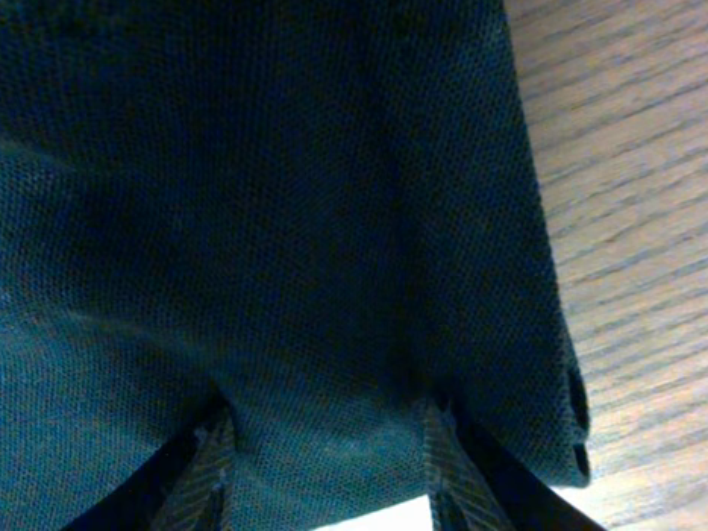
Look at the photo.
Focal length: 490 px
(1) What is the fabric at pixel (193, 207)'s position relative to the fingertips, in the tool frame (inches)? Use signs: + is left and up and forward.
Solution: [0.8, 1.8, 0.2]
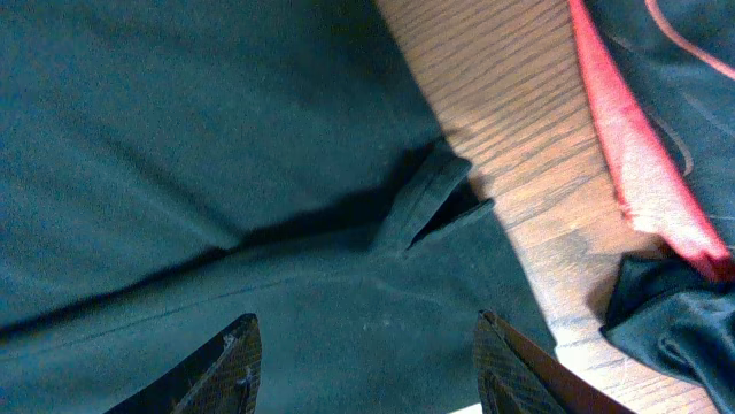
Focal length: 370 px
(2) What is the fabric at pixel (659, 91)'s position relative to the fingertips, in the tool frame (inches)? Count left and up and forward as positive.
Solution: [-4.7, 2.0, 3.3]
